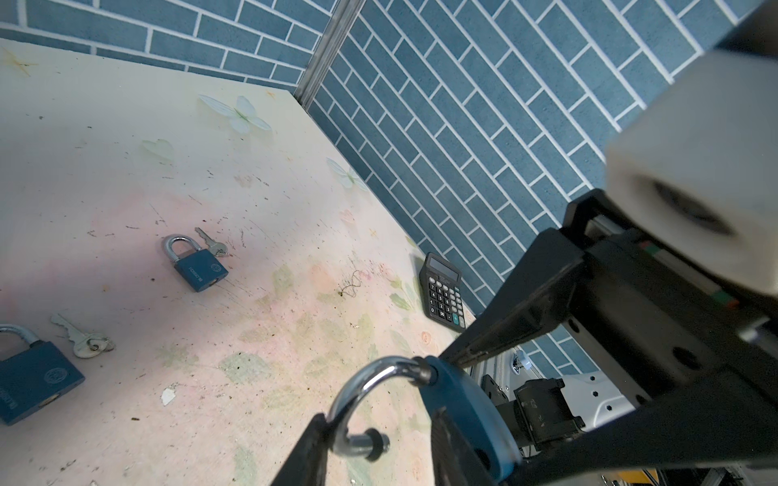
<question>Would moving the gripper 50 cm in its pointing direction leave it still before the key at pixel (217, 248)?
A) Yes B) No</question>
<answer>B) No</answer>
<question>Tell me how far into the scene the small blue padlock at pixel (198, 267) sits, measured from the camera.
A) 51.7 cm B) 28.9 cm</question>
<answer>B) 28.9 cm</answer>
<question>My fingers vs the small blue padlock at pixel (198, 267): how far apart, left to right?
A) left: 18.8 cm B) right: 18.8 cm</question>
<answer>A) left: 18.8 cm</answer>
<question>The gripper must shift which way to line up with the key at pixel (217, 248), left or right?
A) left B) right</question>
<answer>A) left</answer>
